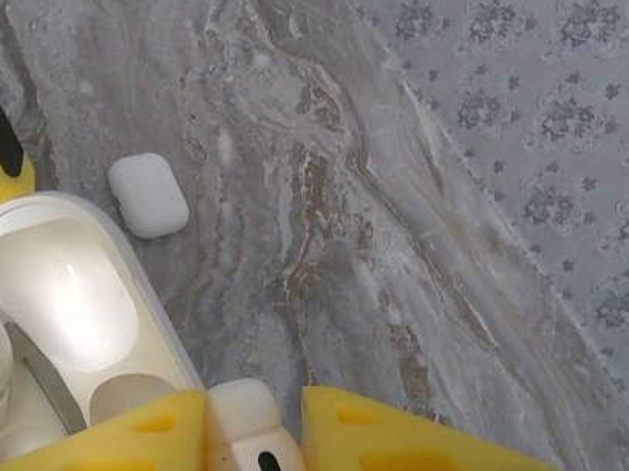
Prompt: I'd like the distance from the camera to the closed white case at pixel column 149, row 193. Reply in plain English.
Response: 39.1 cm from the camera.

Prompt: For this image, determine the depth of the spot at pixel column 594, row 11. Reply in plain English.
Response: 52.2 cm or so.

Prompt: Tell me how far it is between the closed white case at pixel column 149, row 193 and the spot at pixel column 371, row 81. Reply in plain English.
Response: My estimate is 30.2 cm.

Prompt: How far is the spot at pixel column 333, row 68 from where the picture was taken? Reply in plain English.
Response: It's about 58.4 cm away.

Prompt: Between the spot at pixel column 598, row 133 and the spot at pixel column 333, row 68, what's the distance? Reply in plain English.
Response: roughly 24.5 cm

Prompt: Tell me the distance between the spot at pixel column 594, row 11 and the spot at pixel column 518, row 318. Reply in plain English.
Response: I'd say 27.4 cm.

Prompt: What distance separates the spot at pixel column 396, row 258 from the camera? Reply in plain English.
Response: It's roughly 51.9 cm from the lens.

